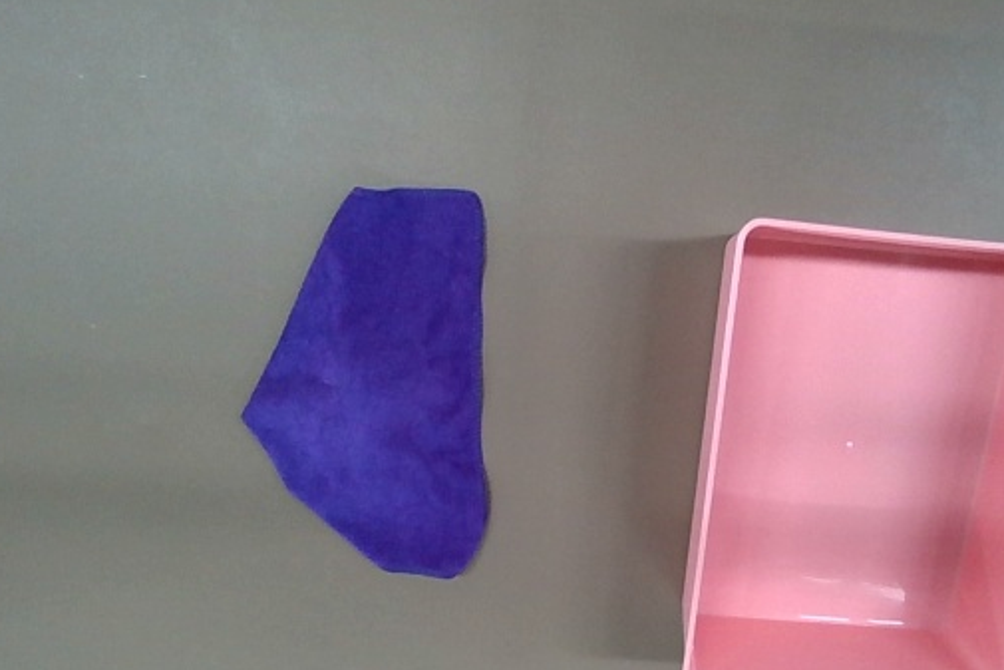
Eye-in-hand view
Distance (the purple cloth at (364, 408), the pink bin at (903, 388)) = 40.3 cm
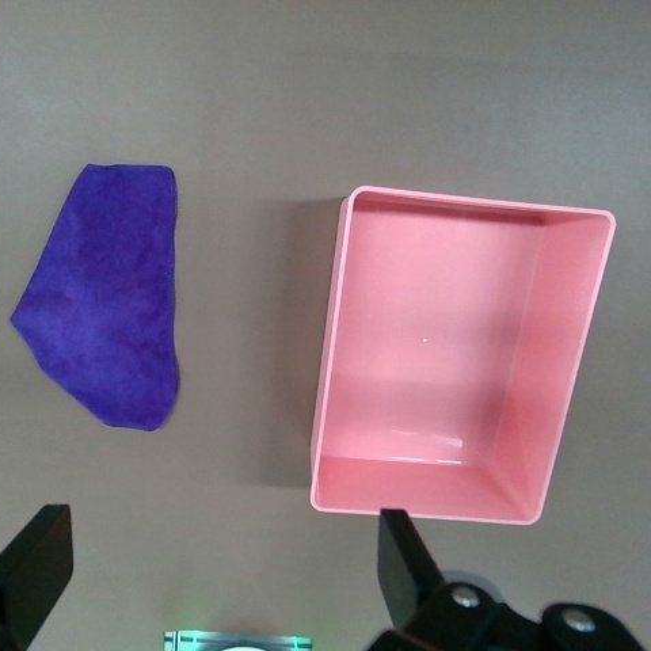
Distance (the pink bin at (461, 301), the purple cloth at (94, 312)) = 40.2 cm
